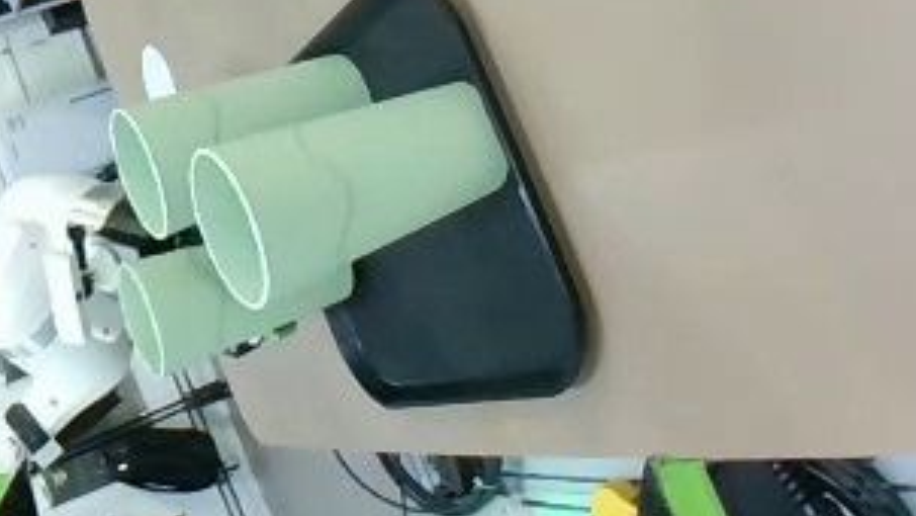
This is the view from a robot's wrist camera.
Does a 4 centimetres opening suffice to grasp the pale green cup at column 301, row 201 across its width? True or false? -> false
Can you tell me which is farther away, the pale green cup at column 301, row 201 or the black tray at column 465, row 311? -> the black tray
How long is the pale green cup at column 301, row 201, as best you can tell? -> 16.9 centimetres
